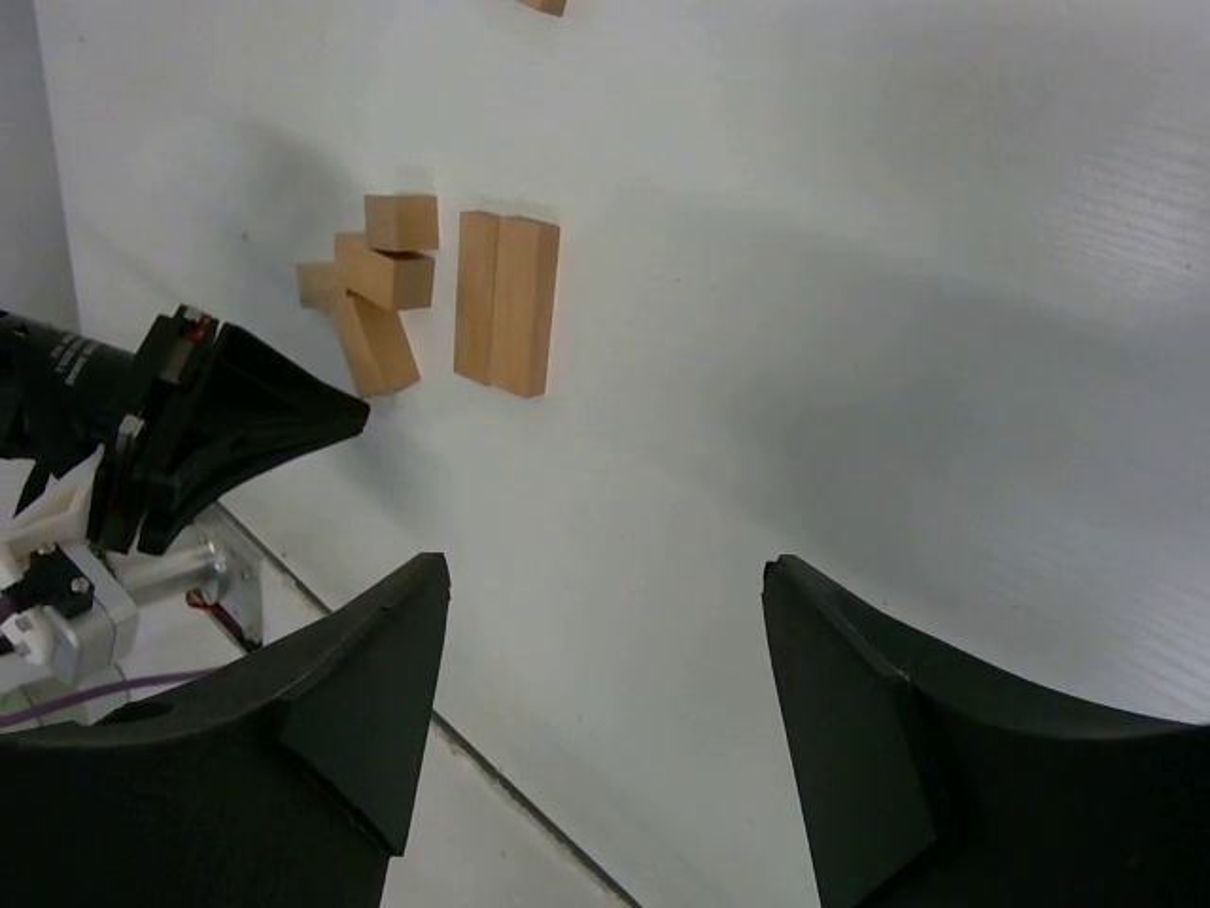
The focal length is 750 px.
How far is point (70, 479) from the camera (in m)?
0.29
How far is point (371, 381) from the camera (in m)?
0.39
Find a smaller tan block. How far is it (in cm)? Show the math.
Position in the image: (371, 331)
Edge pixels: (358, 297), (392, 391)
Apparent size = √((392 − 358)² + (391 − 297)²) = 100 px
Real size ≈ 5.1 cm
Distance = focal length × real size ÷ apparent size = 750 × 5.1 ÷ 100 = 38.2 cm
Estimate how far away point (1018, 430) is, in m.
0.22
